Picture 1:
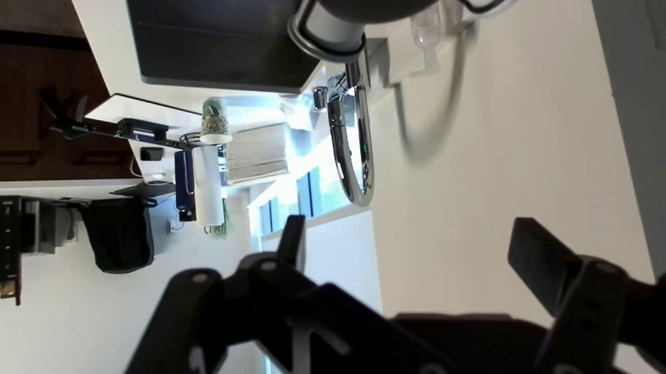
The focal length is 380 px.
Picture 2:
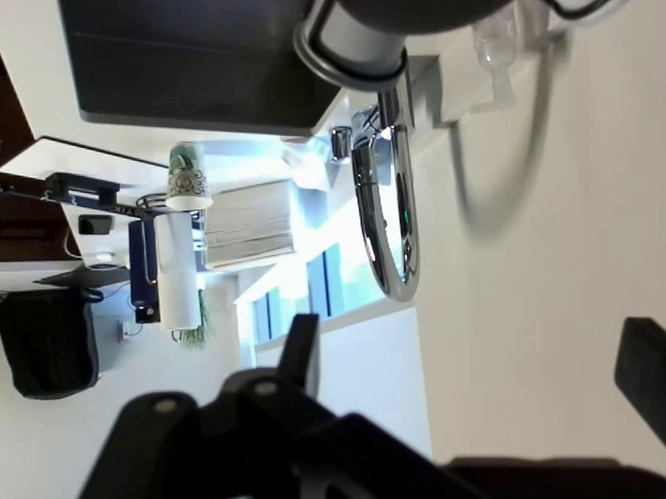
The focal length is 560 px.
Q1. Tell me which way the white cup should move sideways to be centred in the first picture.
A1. Right.

